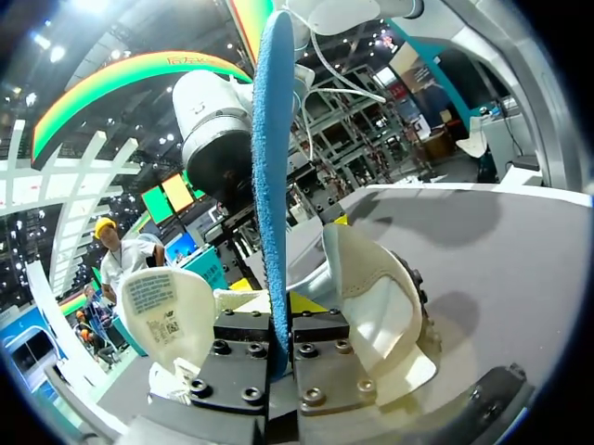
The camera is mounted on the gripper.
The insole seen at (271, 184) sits 0.067 m from the camera.
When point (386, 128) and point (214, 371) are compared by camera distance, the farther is point (386, 128).
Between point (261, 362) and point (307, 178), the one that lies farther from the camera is point (307, 178).
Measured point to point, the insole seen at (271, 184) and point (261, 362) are 0.065 m apart.
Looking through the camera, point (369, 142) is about 2.090 m away.
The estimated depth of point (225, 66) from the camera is 3.552 m.
